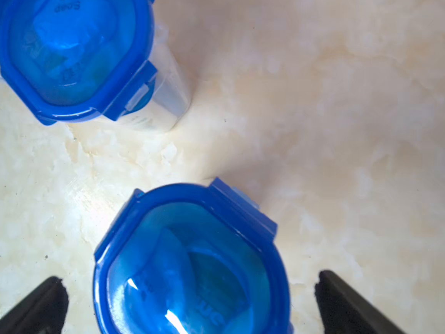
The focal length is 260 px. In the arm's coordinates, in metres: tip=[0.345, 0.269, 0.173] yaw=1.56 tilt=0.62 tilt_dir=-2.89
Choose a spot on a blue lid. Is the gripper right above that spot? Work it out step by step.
Blue lid: at (192, 328)
Where the gripper would land: (199, 272)
Offset right in the image ≈ -0.003 m
Offset up in the image ≈ -0.022 m
Image right, in the arm's axes = (cos(yaw), sin(yaw)) = (cos(1.56), sin(1.56)) = (0.011, 1.000)
Image up, in the arm's axes = (-sin(yaw), cos(yaw)) = (-1.000, 0.011)
Move = offset right × image right + offset up × image up = -0.003 × (0.011, 1.000) + (-0.022) × (-1.000, 0.011) = (0.022, -0.003) m
Target = tip + move = (0.345, 0.269) + (0.022, -0.003) = (0.367, 0.266) m
Distance to move = √(0.022² + (-0.003)²) = 0.022 m
Lined up (within 0.02 m)? 0.022 ≥ 0.02, so no
